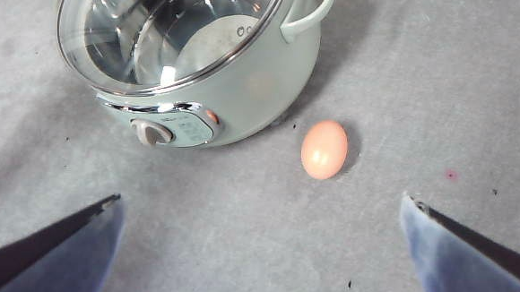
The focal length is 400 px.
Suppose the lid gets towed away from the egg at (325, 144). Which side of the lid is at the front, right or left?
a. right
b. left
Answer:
b
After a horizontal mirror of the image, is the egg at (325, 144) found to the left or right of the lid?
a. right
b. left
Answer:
b
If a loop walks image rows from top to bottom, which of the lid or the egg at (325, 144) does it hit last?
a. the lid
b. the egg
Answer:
b
